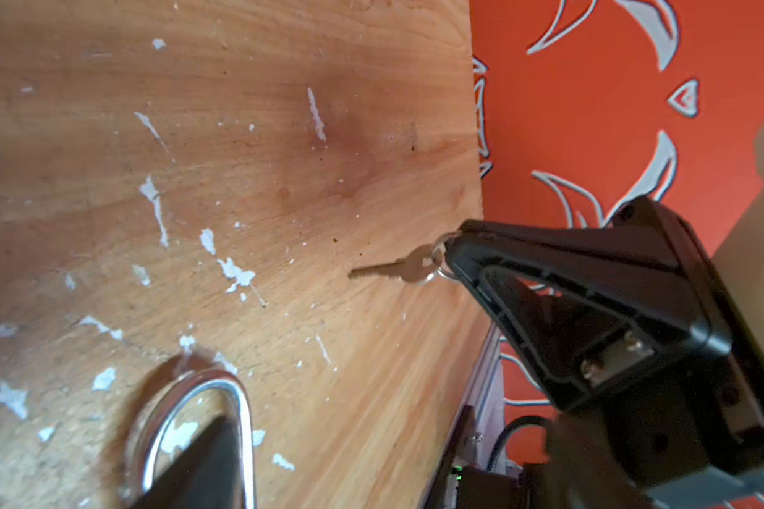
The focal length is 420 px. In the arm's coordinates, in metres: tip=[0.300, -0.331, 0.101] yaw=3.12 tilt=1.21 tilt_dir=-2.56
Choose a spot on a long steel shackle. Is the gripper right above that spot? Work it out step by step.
Long steel shackle: at (203, 400)
Where the gripper would land: (129, 386)
Gap right in the picture ~ 0.029 m
Gap up in the picture ~ -0.012 m
Picture right, in the arm's axes = (cos(yaw), sin(yaw)) = (cos(3.12), sin(3.12)) = (-1.000, 0.022)
Picture up, in the arm's axes = (-sin(yaw), cos(yaw)) = (-0.022, -1.000)
Move = gap right * picture right + gap up * picture up = 0.029 * (-1.000, 0.022) + (-0.012) * (-0.022, -1.000) = (-0.029, 0.013) m
Goal = tip + move = (0.300, -0.331) + (-0.029, 0.013) = (0.271, -0.318) m
Distance to move = sqrt((-0.029)**2 + 0.013**2) = 0.032 m
Lined up (within 0.02 m)? 0.032 >= 0.02, so no
